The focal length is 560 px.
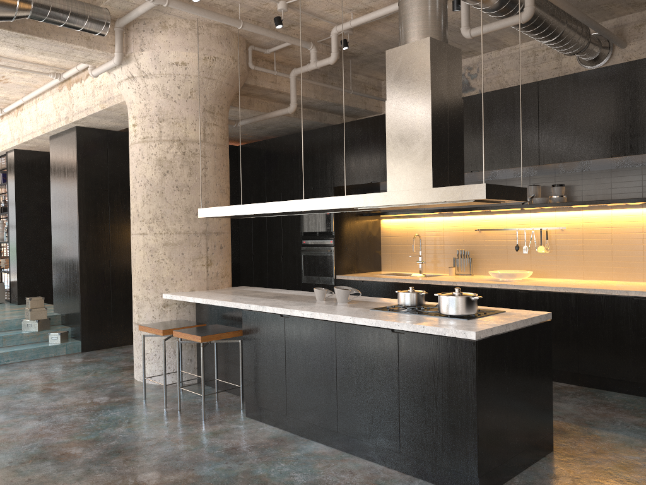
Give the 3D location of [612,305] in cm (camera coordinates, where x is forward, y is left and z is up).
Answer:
(518, -268, -59)

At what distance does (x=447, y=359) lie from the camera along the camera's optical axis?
3.25m

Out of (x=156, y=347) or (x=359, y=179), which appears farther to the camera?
(x=359, y=179)

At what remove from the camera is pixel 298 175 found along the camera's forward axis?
323 inches

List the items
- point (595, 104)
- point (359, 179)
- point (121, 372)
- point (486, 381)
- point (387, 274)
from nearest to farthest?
point (486, 381) → point (595, 104) → point (121, 372) → point (359, 179) → point (387, 274)

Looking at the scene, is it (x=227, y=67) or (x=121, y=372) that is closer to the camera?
(x=227, y=67)

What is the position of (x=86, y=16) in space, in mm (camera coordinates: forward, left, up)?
(4718, 1998, 1902)

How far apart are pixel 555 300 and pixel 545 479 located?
251 centimetres

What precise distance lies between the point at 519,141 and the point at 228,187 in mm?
3148

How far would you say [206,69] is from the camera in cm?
570

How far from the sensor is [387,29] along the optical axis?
626 centimetres

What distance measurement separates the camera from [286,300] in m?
4.78

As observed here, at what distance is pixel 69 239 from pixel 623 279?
6951 mm

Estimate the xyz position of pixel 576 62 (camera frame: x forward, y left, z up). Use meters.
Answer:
(6.36, -2.89, 2.04)

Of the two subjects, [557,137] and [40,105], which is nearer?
[557,137]

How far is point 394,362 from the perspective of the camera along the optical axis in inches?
139

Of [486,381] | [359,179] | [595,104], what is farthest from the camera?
[359,179]

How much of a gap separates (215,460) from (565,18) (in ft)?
15.9

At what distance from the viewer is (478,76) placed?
7236 mm

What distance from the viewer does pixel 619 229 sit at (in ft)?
19.9

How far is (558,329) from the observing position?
5.54 metres

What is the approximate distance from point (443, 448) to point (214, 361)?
2.91 metres

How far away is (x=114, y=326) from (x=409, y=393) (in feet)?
18.2
